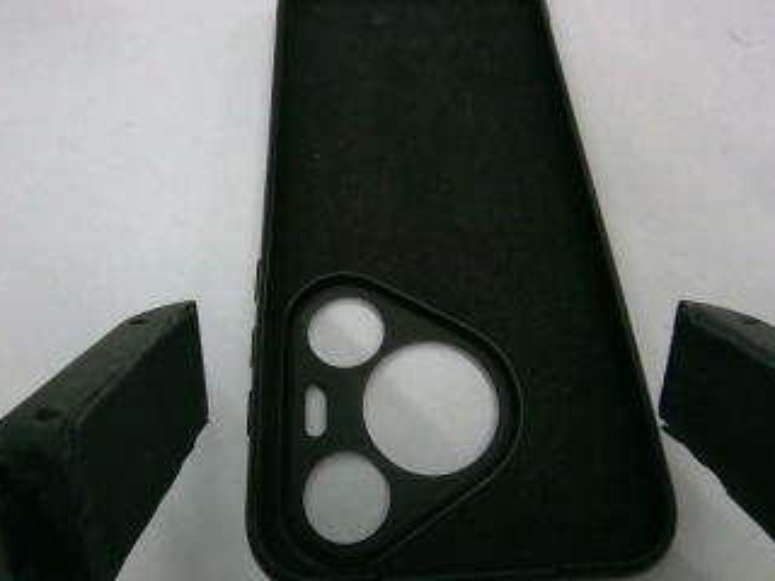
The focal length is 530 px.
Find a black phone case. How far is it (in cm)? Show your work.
Pixel: (432, 211)
Edges: (257, 289), (618, 289)
Size in pixels = 618 - 257 = 361 px
Physical size ~ 8.5 cm
Depth = focal length * physical size / size in pixels = 530 * 8.5 / 361 = 12.5 cm
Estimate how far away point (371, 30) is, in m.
0.16
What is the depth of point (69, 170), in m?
0.14
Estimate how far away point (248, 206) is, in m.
0.14
